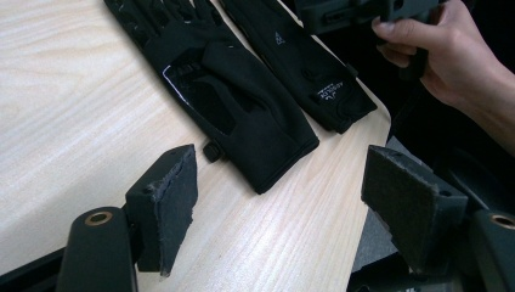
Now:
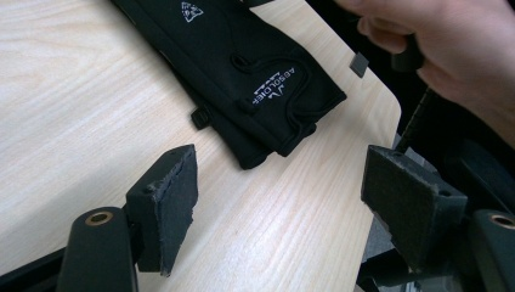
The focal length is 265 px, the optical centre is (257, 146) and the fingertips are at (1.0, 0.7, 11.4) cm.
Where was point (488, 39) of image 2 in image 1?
[476, 60]
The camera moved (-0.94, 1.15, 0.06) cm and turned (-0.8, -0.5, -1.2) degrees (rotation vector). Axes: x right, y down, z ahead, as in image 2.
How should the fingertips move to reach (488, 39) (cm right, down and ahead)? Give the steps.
Same point in image 1: (476, 60)
Lens distortion: small
Without the rotation = (476, 60) rotated by (0.8, 0.5, 1.2) degrees = (483, 60)
Shift in y = 60 - 39 = 21 px
Pixels from centre = 60 - 146 = -86 px
Depth = (focal length * move down - pixels from centre * move ahead) / shift = (265 * 1.15 - (-86) * 0.06) / 21 = (304.75 - (-5.16)) / 21 = 309.91 / 21 = 14.8 cm
Right of the camera ≈ 13.1 cm
Down from the camera ≈ -6.0 cm
Offset = (right, down, depth) - fingertips = (13.1, -6.0, 14.8) - (1.0, 0.7, 11.4) = (12.1, -6.7, 3.4) cm
Would closing now pinch that exact spot? no
